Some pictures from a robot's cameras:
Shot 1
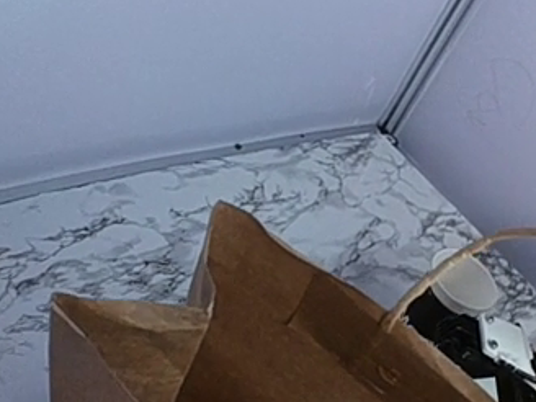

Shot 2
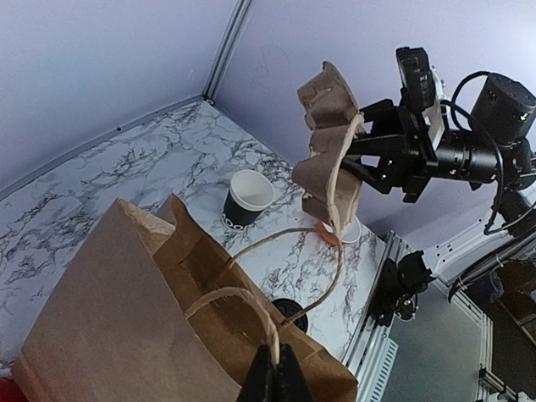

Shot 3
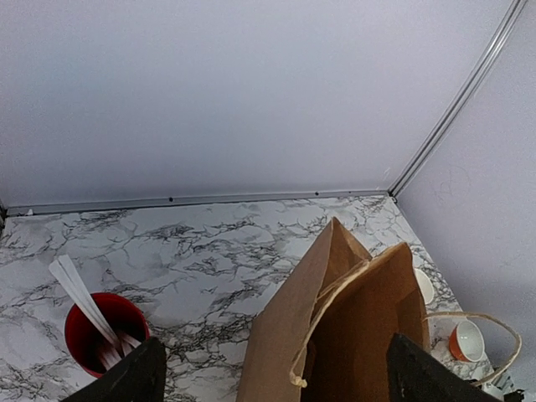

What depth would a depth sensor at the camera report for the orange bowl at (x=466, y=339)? 22.1 inches
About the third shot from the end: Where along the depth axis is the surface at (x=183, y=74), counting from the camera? 26.8 inches
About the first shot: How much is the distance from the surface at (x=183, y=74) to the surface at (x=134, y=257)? 9.3 inches
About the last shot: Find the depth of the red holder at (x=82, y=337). 11.5 inches
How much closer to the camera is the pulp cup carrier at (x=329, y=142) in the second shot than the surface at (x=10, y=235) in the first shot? 12.8 inches
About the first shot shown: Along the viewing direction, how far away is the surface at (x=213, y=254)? 9.9 inches
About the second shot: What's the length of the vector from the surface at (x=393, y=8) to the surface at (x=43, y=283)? 35.0 inches
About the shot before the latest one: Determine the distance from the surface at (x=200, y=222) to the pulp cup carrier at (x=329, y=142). 15.4 inches
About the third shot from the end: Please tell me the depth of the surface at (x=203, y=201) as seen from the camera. 27.6 inches
